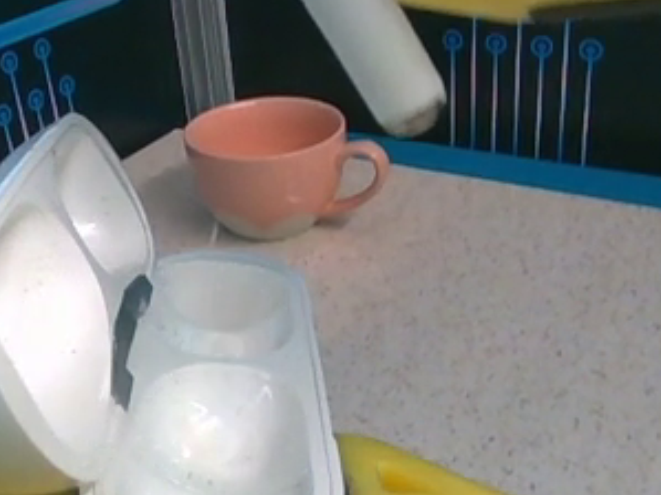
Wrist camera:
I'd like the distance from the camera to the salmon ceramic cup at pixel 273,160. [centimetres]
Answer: 57.3
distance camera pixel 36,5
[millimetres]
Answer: 670
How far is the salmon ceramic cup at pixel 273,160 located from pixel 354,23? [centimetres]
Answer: 51.1
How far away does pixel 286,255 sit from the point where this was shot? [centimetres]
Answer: 61.3
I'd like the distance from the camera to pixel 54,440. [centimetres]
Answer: 6.0
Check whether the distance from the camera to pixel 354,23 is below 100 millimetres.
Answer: Yep.
